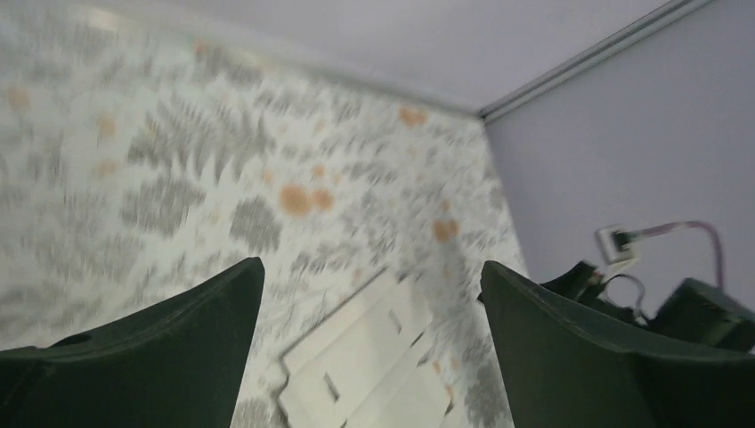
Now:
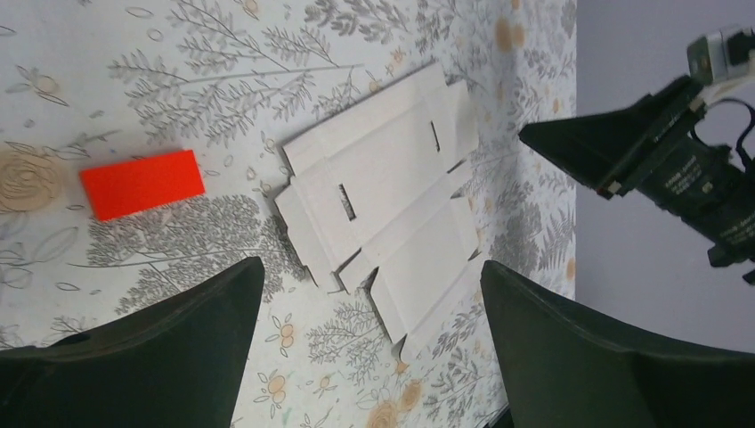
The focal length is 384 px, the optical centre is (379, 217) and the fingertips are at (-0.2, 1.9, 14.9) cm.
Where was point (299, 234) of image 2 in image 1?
[297, 419]
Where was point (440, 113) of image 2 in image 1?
[396, 303]
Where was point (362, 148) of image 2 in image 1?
[339, 344]
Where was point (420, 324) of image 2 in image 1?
out of view
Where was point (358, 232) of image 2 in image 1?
[342, 408]
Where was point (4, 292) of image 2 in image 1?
out of view
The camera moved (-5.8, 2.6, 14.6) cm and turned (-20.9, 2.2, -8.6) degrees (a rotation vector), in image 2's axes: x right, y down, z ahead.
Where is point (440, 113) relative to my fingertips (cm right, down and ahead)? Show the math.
In image 1: (396, 303)
Lens distortion: small
Corrected for the turn = (396, 303) rotated by (20.9, -2.2, 8.6) degrees = (379, 162)
Parallax in x = 379 - 440 = -61 px
Pixels from centre = 379 - 379 = 0 px
Depth = (focal length × move right - pixels from centre × move ahead) / parallax = (384 × (-5.8) - 0 × 14.6) / (-61) = (-2227.2 - 0) / (-61) = -2227.2 / (-61) = 36.5 cm
Right of the camera = (x - centre x) × depth / focal length = (440 - 379) × 36.5 / 384 = 5.8 cm
Down from the camera = (y - centre y) × depth / focal length = (113 - 217) × 36.5 / 384 = -9.9 cm
Offset = (right, down, depth) - fingertips = (5.8, -9.9, 36.5) - (-0.2, 1.9, 14.9) = (6.0, -11.8, 21.6) cm
Between the fingers? no
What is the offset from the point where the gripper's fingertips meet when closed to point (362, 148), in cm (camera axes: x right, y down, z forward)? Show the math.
In image 1: (339, 344)
Lens distortion: small
Corrected for the turn = (339, 344) rotated by (20.9, -2.2, 8.6) degrees = (319, 192)
Parallax in y = 192 - 148 = 44 px
Pixels from centre = 192 - 217 = -25 px
Depth = (focal length × move down - pixels from centre × move ahead) / parallax = (384 × 2.6 - (-25) × 14.6) / 44 = (998.4 - (-365)) / 44 = 1363.4 / 44 = 31.0 cm
Right of the camera = (x - centre x) × depth / focal length = (362 - 379) × 31.0 / 384 = -1.4 cm
Down from the camera = (y - centre y) × depth / focal length = (148 - 217) × 31.0 / 384 = -5.6 cm
Offset = (right, down, depth) - fingertips = (-1.4, -5.6, 31.0) - (-0.2, 1.9, 14.9) = (-1.2, -7.5, 16.1) cm
Between the fingers? no
